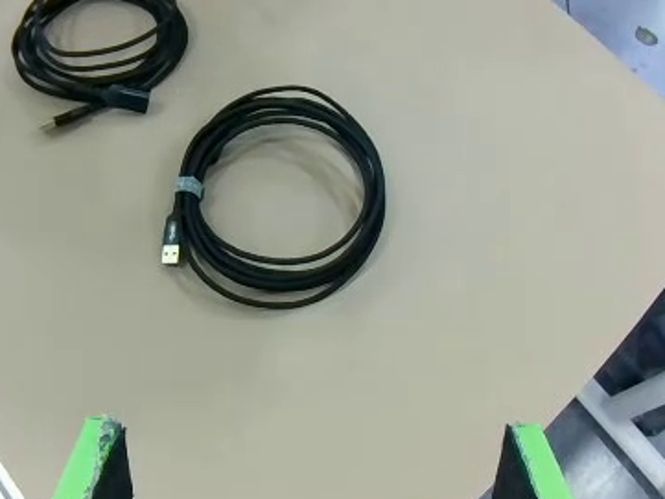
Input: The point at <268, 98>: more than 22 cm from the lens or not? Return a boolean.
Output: True
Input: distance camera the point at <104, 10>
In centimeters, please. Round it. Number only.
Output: 52
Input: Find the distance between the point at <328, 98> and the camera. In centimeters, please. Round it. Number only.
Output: 48
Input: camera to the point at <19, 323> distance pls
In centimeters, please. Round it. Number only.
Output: 40
